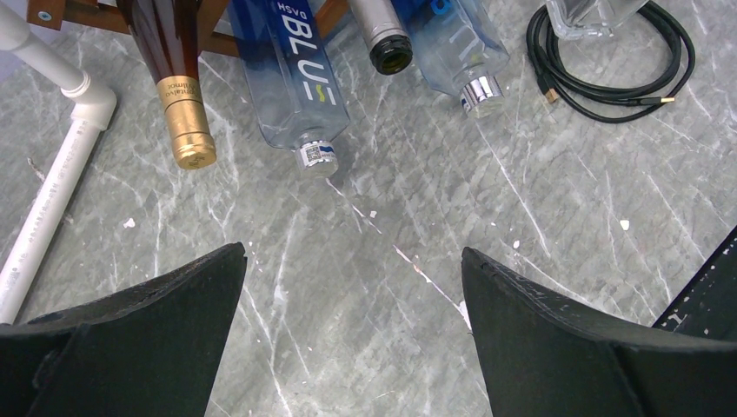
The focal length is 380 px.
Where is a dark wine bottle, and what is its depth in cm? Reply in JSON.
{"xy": [160, 19], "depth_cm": 27.6}
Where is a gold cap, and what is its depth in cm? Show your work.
Pixel: (193, 143)
Edge pixels: (175, 76), (198, 168)
Size in the image = √((198 − 175)² + (168 − 76)²) = 95 px
Physical size ≈ 6.8 cm
Distance = focal length × physical size ÷ size in the image = 380 × 6.8 ÷ 95 = 27.2 cm
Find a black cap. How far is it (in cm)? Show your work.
Pixel: (390, 54)
Edge pixels: (372, 64), (410, 45)
Size in the image = √((410 − 372)² + (64 − 45)²) = 42 px
Physical size ≈ 2.8 cm
Distance = focal length × physical size ÷ size in the image = 380 × 2.8 ÷ 42 = 25.3 cm
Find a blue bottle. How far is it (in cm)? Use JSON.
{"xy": [293, 86], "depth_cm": 30.4}
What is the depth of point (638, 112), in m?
0.39
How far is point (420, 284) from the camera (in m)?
0.36
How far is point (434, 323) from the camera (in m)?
0.35
